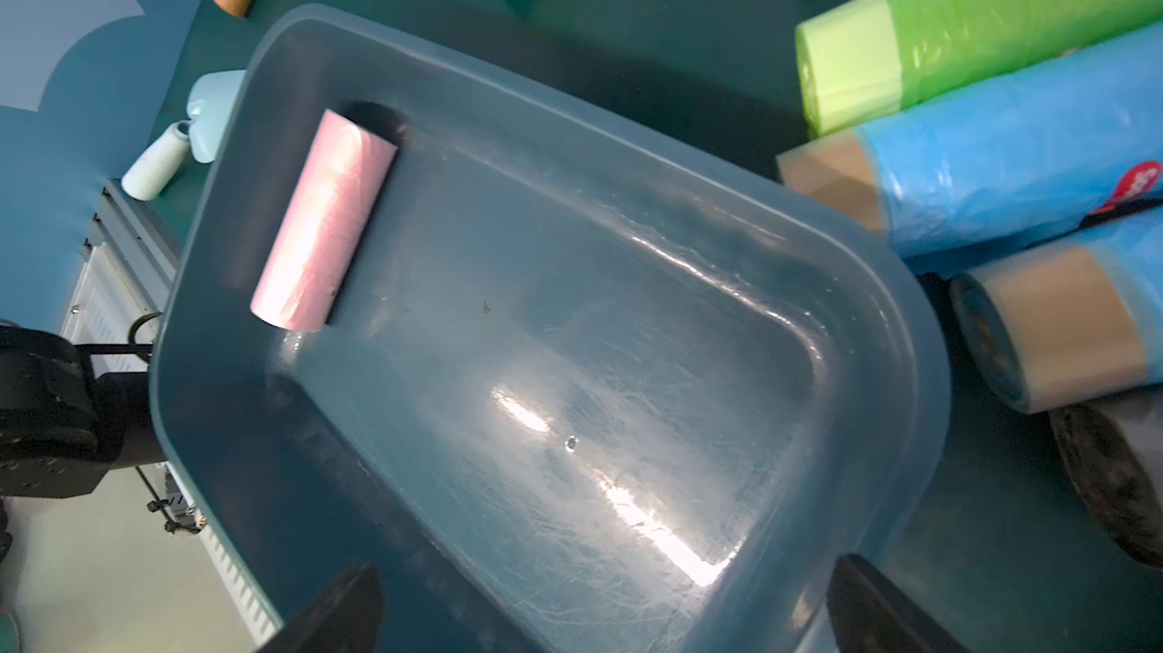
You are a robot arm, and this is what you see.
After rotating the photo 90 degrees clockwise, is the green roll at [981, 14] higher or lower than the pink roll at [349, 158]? lower
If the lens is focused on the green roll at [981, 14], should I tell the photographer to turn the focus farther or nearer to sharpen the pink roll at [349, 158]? farther
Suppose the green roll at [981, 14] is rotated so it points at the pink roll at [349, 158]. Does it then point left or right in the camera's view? left
